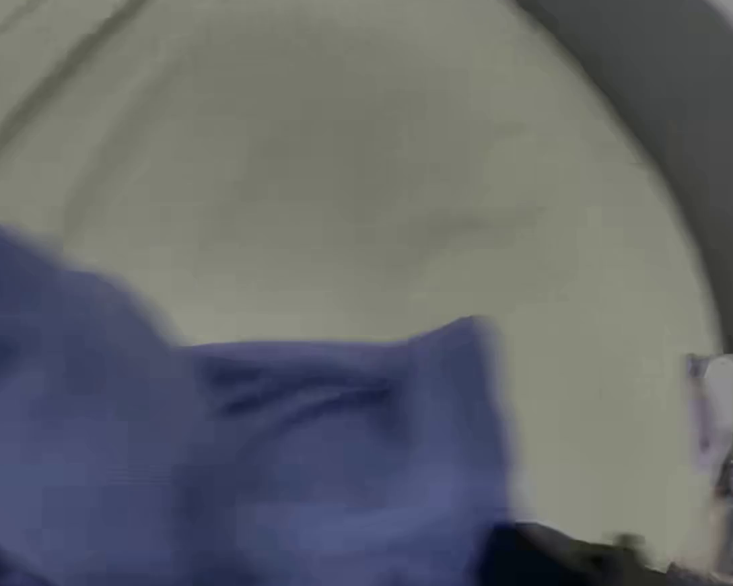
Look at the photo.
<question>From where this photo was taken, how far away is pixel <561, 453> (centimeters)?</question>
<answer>It's about 23.8 centimeters away.</answer>
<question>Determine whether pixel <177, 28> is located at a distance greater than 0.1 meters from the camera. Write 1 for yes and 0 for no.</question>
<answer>1</answer>
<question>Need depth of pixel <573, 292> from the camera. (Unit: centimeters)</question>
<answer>The depth is 31.4 centimeters.</answer>
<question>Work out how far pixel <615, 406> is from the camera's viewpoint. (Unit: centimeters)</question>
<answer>Close to 29.5 centimeters.</answer>
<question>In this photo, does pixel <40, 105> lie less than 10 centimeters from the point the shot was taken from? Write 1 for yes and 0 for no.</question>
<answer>0</answer>
